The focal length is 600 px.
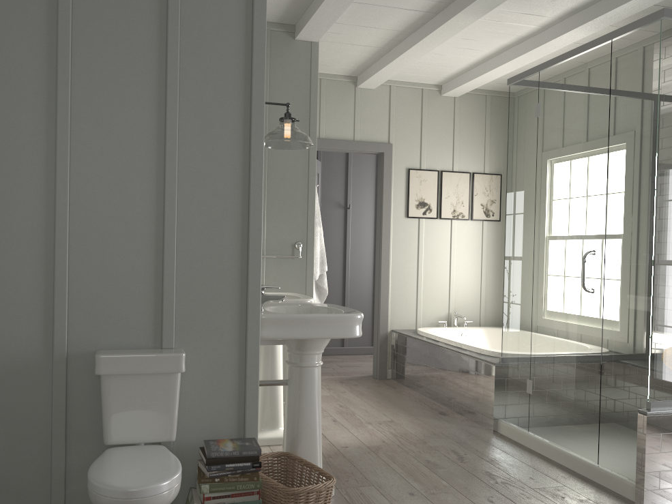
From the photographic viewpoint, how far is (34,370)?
2186 mm

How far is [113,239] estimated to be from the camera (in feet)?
7.47

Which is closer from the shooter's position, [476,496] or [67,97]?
[67,97]

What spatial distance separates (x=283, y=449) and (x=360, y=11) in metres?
2.83

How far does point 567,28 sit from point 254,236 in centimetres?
294

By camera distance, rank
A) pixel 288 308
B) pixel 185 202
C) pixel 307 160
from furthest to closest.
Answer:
1. pixel 307 160
2. pixel 288 308
3. pixel 185 202

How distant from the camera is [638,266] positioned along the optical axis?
306 cm

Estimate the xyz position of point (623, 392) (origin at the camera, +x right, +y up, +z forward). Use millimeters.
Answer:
(1441, -707, 3119)

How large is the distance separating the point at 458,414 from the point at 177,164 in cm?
304

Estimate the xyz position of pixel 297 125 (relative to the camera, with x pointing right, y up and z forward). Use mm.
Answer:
(-279, 908, 4327)

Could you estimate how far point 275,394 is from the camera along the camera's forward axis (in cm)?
366

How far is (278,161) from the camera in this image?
428 cm

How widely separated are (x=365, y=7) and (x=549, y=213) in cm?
176

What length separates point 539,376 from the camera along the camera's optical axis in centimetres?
373

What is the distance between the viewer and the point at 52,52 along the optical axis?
7.23ft

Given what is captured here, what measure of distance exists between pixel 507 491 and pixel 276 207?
2.33 meters

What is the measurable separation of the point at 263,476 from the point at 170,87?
1651mm

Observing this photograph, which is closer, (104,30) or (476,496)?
(104,30)

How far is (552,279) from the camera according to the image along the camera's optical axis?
12.0 ft

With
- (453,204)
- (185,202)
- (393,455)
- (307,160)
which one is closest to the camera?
(185,202)

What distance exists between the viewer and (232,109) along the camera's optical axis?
2419 millimetres

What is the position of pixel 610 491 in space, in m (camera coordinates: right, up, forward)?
(1.39, -1.21, 3.13)

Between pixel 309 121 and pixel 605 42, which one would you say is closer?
pixel 605 42
